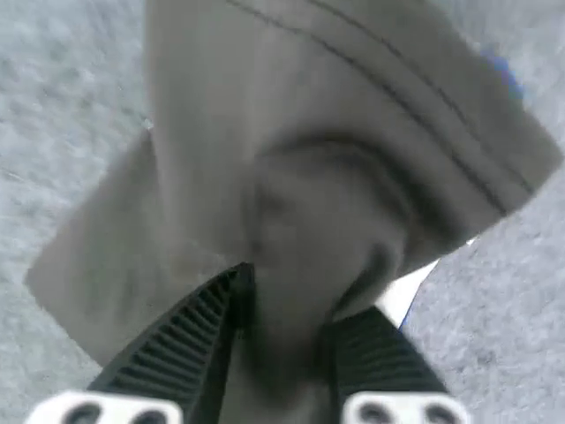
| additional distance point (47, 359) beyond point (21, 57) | 35 mm |
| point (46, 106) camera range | 218 mm |
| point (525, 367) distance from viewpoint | 284 mm |
